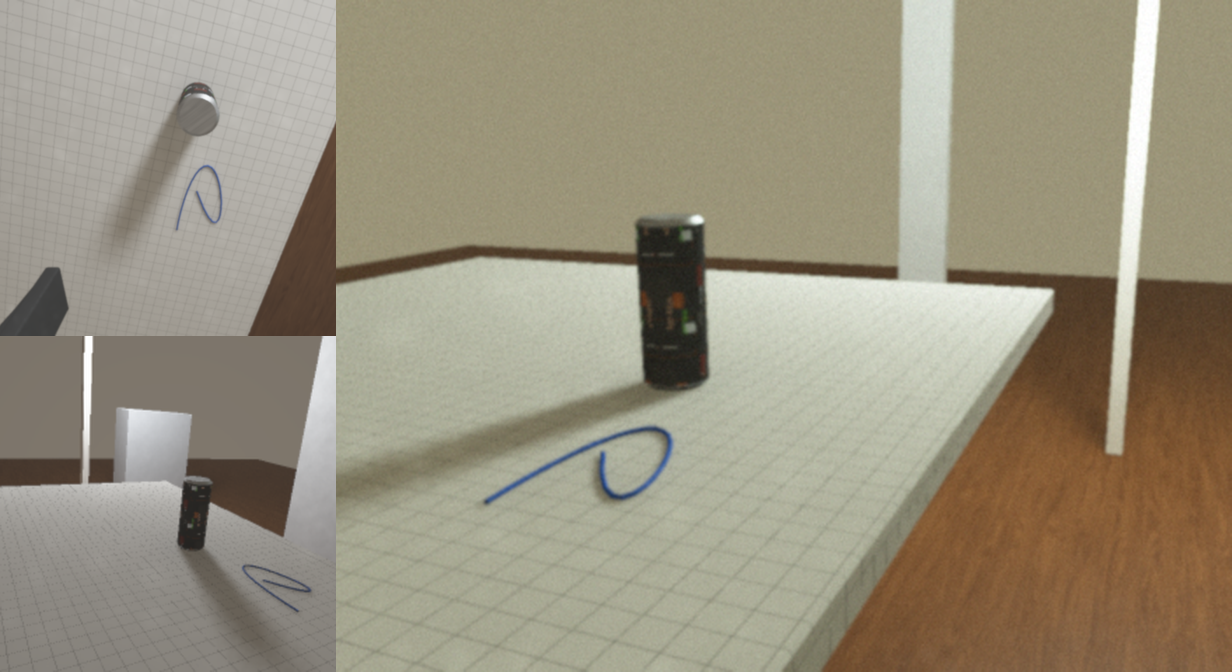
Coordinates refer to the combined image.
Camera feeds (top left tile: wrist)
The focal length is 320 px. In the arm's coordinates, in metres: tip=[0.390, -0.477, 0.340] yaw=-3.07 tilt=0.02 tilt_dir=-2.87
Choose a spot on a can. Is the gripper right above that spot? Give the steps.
Can: at (197, 110)
Spot straight below the gripper: (198, 119)
Error right in the picture ≈ -0.001 m
Error up in the picture ≈ 0.011 m
Picture right, in the arm's axes = (cos(yaw), sin(yaw)) = (cos(-3.07), sin(-3.07)) = (-0.997, -0.072)
Picture up, in the arm's axes = (-sin(yaw), cos(yaw)) = (0.072, -0.997)
Move = error right × picture right + error up × picture up = -0.001 × (-0.997, -0.072) + 0.011 × (0.072, -0.997) = (0.002, -0.011) m
Target = tip + move = (0.390, -0.477) + (0.002, -0.011) = (0.392, -0.488) m
Length of the move = √(0.002² + (-0.011)²) = 0.011 m
Lined up (within 0.02 m)? 0.011 < 0.02, so yes
